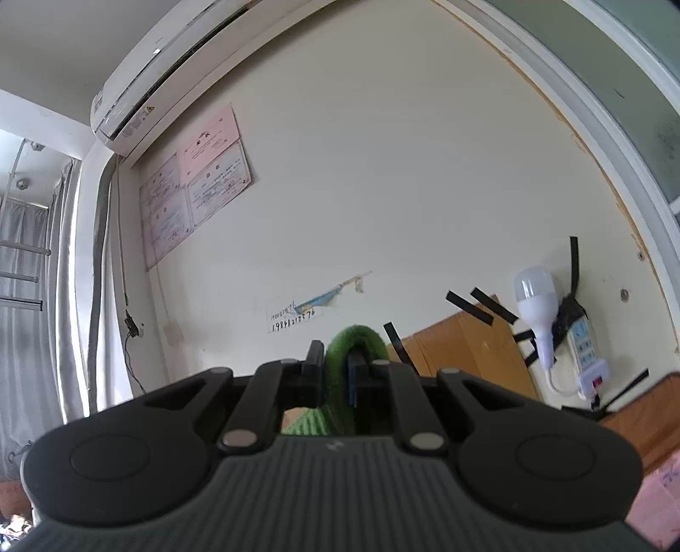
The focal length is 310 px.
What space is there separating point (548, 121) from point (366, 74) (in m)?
0.437

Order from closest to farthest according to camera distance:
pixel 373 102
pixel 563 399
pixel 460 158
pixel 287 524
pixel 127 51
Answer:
pixel 287 524
pixel 563 399
pixel 460 158
pixel 373 102
pixel 127 51

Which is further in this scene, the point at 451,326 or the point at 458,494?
the point at 451,326

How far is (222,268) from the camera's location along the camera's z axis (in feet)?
2.355

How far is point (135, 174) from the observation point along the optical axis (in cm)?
95.0

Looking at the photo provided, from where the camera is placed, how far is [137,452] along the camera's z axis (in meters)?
0.044

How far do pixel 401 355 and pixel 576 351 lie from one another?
305 millimetres

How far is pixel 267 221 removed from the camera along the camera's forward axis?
686 millimetres

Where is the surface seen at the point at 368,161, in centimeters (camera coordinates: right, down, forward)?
(7.8, -22.6, 61.3)

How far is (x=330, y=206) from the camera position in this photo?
629mm

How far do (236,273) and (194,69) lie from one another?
0.643 meters

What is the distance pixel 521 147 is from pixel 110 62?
1322mm

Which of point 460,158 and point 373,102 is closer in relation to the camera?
point 460,158

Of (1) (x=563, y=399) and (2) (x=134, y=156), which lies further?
(2) (x=134, y=156)

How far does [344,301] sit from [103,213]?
2.679 feet

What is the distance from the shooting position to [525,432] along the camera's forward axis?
51 mm

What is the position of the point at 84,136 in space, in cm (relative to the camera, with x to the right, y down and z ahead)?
(-105.8, -58.5, 94.0)

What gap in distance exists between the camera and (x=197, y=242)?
770mm

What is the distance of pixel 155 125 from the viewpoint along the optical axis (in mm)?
842

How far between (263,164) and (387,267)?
0.403 m

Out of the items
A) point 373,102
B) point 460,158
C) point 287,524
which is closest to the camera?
point 287,524

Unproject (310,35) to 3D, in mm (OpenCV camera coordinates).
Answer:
(-61, -723, 757)

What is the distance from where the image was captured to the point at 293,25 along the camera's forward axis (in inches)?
31.03
